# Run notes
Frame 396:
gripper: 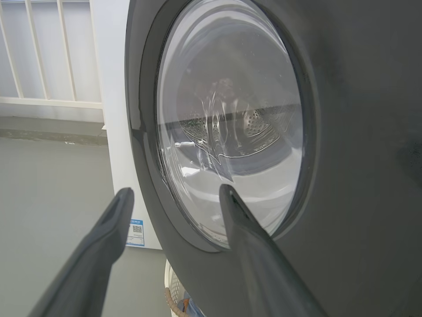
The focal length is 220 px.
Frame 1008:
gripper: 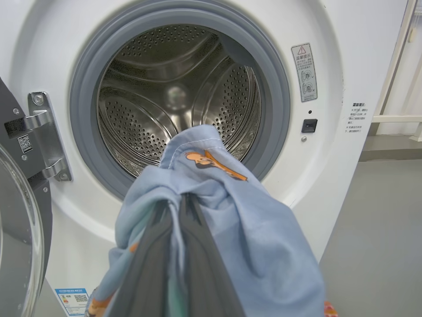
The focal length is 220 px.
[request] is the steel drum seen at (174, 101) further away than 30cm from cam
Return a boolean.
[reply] true
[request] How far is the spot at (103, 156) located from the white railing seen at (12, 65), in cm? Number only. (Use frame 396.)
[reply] 78.6
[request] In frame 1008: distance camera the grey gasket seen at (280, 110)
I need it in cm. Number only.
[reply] 34.0
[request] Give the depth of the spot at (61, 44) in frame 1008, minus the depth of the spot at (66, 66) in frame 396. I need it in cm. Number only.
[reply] -90.2
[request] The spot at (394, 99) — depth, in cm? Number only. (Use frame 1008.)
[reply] 136.5
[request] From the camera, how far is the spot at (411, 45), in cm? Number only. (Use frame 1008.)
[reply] 121.0
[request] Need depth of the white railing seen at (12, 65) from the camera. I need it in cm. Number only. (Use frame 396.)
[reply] 109.9
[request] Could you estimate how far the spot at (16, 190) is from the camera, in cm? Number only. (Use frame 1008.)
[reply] 15.8
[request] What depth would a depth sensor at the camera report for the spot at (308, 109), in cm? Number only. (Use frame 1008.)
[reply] 35.0
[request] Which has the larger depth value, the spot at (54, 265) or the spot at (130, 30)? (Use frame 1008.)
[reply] spot at (54, 265)
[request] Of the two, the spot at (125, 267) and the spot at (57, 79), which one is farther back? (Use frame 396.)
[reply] spot at (57, 79)
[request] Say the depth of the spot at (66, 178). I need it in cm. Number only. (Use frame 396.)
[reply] 91.1
